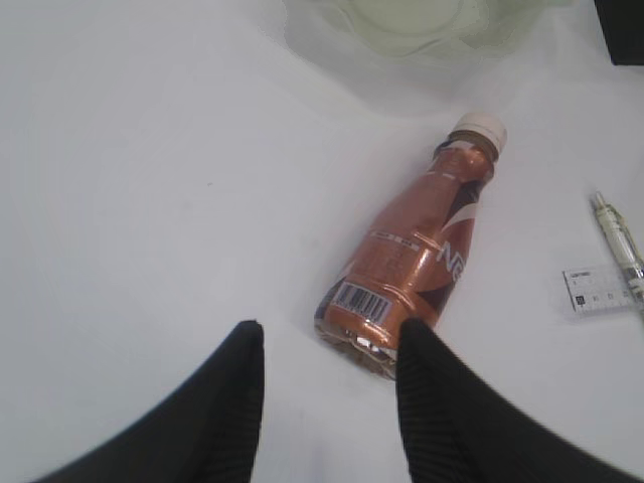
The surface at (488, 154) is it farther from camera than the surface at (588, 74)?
No.
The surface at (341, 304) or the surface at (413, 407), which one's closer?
The surface at (413, 407).
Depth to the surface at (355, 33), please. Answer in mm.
362 millimetres.
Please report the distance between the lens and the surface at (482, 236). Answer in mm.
317 millimetres.
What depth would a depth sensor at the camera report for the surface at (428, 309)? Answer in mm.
244 millimetres.
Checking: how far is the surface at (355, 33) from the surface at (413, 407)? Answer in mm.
314 millimetres.
